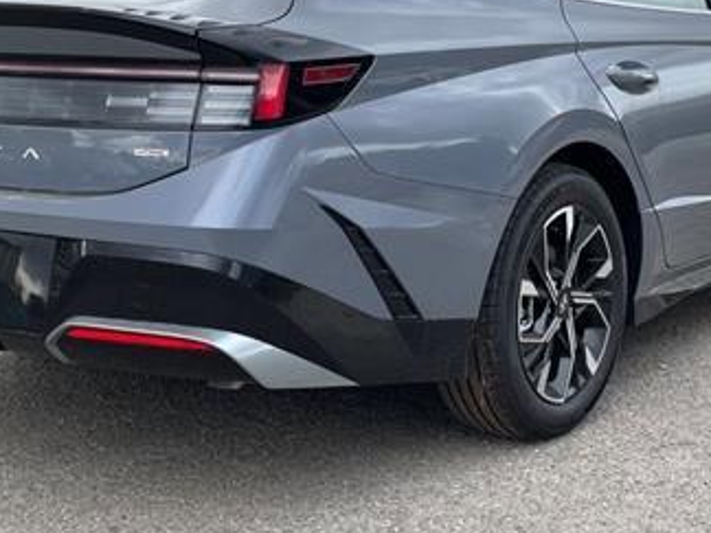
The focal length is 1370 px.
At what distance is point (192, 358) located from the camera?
3.00 metres

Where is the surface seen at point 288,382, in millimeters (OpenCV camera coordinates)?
(-150, 260, 3085)

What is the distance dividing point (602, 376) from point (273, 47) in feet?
4.98

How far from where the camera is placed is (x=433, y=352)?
10.9 feet

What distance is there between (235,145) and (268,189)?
0.12 meters

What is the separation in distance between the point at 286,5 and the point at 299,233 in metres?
0.53

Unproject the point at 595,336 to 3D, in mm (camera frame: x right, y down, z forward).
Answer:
(680, 198, 3874)

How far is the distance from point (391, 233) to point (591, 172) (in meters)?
0.93

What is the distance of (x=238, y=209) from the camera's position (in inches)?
115

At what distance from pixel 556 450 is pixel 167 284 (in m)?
1.29

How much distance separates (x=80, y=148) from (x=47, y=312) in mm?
374

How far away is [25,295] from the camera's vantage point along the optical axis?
3.09 metres

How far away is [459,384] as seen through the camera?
355 centimetres

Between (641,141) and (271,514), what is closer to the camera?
(271,514)

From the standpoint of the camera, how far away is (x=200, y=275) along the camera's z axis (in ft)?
9.59

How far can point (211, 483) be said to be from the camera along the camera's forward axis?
11.5 feet

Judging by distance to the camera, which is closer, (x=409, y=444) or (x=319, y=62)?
(x=319, y=62)

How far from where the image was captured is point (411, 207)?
10.5ft

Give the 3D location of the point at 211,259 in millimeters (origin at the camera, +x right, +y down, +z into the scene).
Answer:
(-305, -14, 2913)

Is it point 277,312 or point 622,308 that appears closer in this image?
point 277,312

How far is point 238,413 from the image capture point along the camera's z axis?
158 inches
